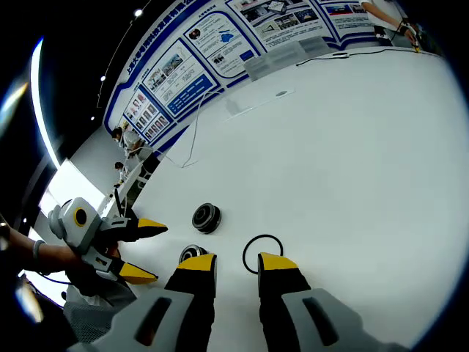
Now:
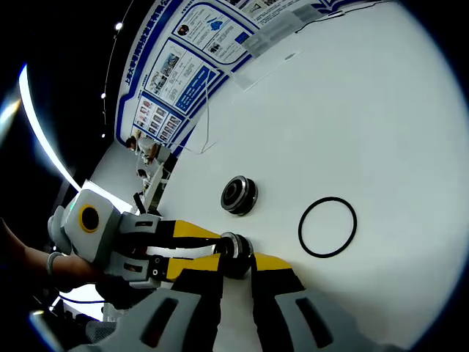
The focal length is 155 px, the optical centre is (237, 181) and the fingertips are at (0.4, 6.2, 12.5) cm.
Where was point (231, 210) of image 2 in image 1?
[199, 228]
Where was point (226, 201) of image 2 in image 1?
[196, 220]
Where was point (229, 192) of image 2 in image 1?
[199, 214]
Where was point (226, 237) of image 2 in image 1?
[191, 248]
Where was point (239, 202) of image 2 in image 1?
[206, 223]
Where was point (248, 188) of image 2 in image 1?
[214, 214]
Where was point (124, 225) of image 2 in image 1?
[103, 225]
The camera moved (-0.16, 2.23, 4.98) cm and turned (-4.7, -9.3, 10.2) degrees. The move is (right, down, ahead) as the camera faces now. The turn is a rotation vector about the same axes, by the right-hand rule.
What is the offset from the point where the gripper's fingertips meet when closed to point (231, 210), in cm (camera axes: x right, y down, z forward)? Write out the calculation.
In image 1: (199, 228)
Lens distortion: small
Without the rotation = (199, 228) rotated by (4.7, 9.3, -10.2) degrees = (233, 217)
Parallax in y = 217 − 210 = 7 px, too small to triangulate
Estimated depth ≈ 15.9 cm
Right of the camera = (x − centre x) × depth / focal length = (231 − 237) × 15.9 / 155 = -0.6 cm
Down from the camera = (y − centre y) × depth / focal length = (210 − 181) × 15.9 / 155 = 3.0 cm
Offset = (right, down, depth) − fingertips = (-0.6, 3.0, 15.9) − (0.4, 6.2, 12.5) = (-1.0, -3.2, 3.4) cm
If I closed now, would that point be between the fingertips? no
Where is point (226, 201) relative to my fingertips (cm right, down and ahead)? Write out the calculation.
In image 1: (196, 220)
Lens distortion: small
Without the rotation = (196, 220) rotated by (4.7, 9.3, -10.2) degrees = (228, 210)
Parallax in y = 210 − 201 = 9 px, too small to triangulate
Estimated depth ≈ 17.0 cm
Right of the camera = (x − centre x) × depth / focal length = (226 − 237) × 17.0 / 155 = -1.2 cm
Down from the camera = (y − centre y) × depth / focal length = (201 − 181) × 17.0 / 155 = 2.2 cm
Offset = (right, down, depth) − fingertips = (-1.2, 2.2, 17.0) − (0.4, 6.2, 12.5) = (-1.6, -4.0, 4.5) cm
If I closed now, would that point be between the fingertips? no
